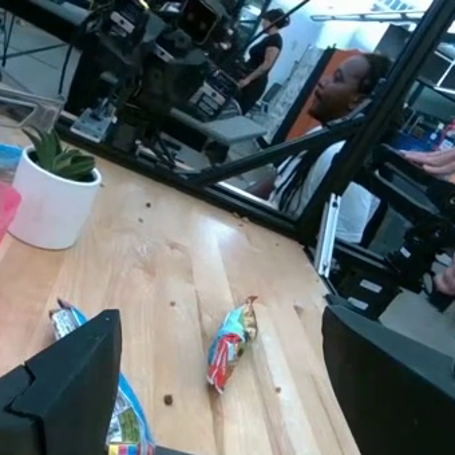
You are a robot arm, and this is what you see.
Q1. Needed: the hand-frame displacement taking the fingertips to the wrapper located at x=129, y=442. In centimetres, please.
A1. 3.8 centimeters left / 13.0 centimeters down / 9.2 centimeters forward

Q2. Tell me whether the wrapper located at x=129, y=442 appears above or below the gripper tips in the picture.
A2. below

